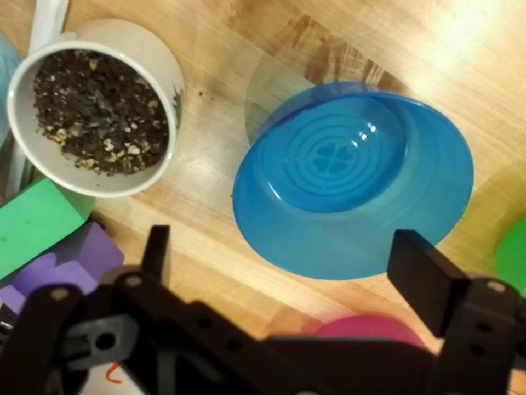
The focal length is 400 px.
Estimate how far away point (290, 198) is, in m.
0.27
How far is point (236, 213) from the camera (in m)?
0.22
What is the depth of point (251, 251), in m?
0.30
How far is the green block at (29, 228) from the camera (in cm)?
25.6
